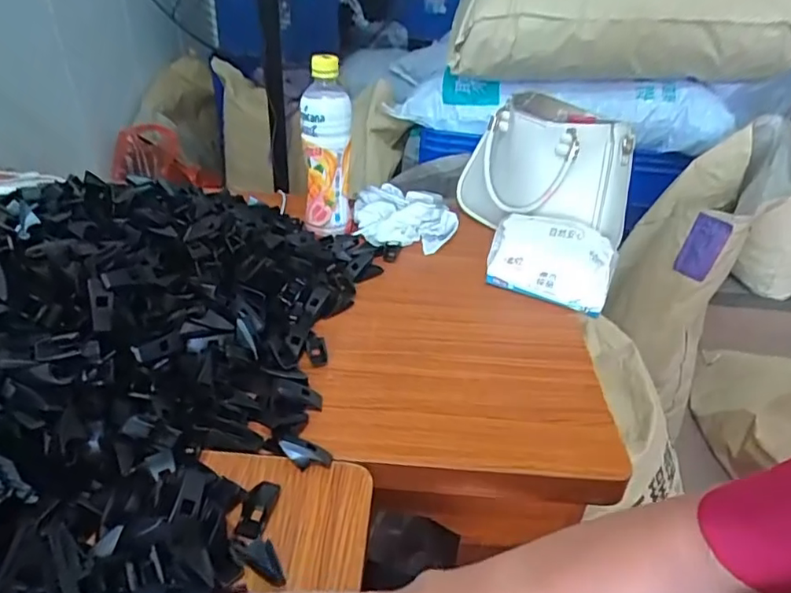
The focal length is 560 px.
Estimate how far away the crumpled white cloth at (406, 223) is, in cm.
77.2
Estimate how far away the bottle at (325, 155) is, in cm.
70.0
